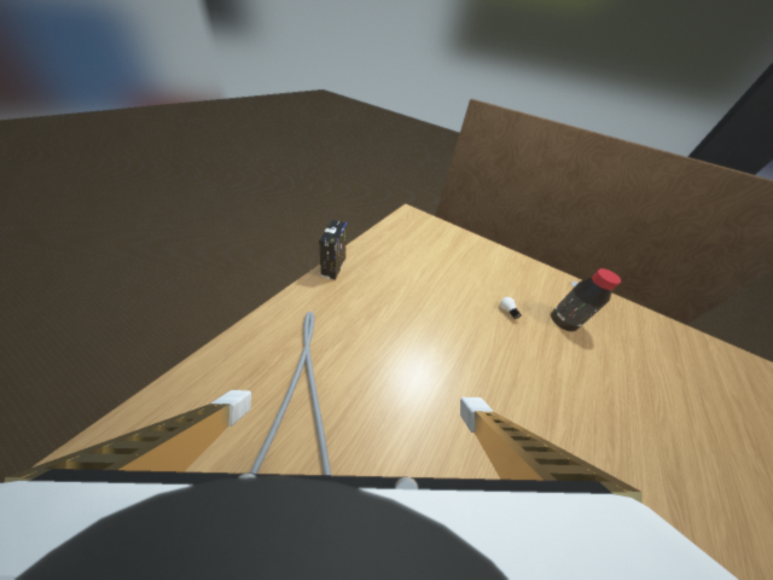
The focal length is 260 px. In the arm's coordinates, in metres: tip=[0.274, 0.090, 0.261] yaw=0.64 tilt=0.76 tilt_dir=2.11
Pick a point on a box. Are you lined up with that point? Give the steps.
Box: at (332, 249)
Where the gripper would land if lowered vertically: (346, 475)
Error right in the picture: about -0.053 m
Error up in the picture: about 0.272 m
Picture right, in the arm's axes = (cos(yaw), sin(yaw)) = (cos(0.64), sin(0.64)) = (0.802, 0.597)
Picture up, in the arm's axes = (-sin(yaw), cos(yaw)) = (-0.597, 0.802)
Move = error right * picture right + error up * picture up = -0.053 * (0.802, 0.597) + 0.272 * (-0.597, 0.802) = (-0.205, 0.187) m
Goal = tip + move = (0.274, 0.090) + (-0.205, 0.187) = (0.069, 0.277) m
Length of the move = sqrt((-0.205)^2 + 0.187^2) = 0.277 m
Lined up (within 0.02 m)? 0.277 >= 0.02, so no
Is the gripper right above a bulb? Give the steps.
Bulb: at (510, 307)
Where the gripper would land if lowered vertically: (346, 475)
Error right in the picture: about 0.240 m
Error up in the picture: about 0.234 m
Picture right, in the arm's axes = (cos(yaw), sin(yaw)) = (cos(0.64), sin(0.64)) = (0.802, 0.597)
Picture up, in the arm's axes = (-sin(yaw), cos(yaw)) = (-0.597, 0.802)
Move = error right * picture right + error up * picture up = 0.240 * (0.802, 0.597) + 0.234 * (-0.597, 0.802) = (0.053, 0.331) m
Goal = tip + move = (0.274, 0.090) + (0.053, 0.331) = (0.327, 0.421) m
Length of the move = sqrt(0.053^2 + 0.331^2) = 0.335 m
Lined up (within 0.02 m)? 0.335 >= 0.02, so no
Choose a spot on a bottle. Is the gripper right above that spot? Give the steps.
Bottle: at (585, 300)
Where the gripper would land if lowered vertically: (346, 475)
Error right in the picture: about 0.328 m
Error up in the picture: about 0.217 m
Picture right, in the arm's axes = (cos(yaw), sin(yaw)) = (cos(0.64), sin(0.64)) = (0.802, 0.597)
Picture up, in the arm's axes = (-sin(yaw), cos(yaw)) = (-0.597, 0.802)
Move = error right * picture right + error up * picture up = 0.328 * (0.802, 0.597) + 0.217 * (-0.597, 0.802) = (0.134, 0.370) m
Goal = tip + move = (0.274, 0.090) + (0.134, 0.370) = (0.408, 0.460) m
Length of the move = sqrt(0.134^2 + 0.370^2) = 0.394 m
Lined up (within 0.02 m)? 0.394 >= 0.02, so no
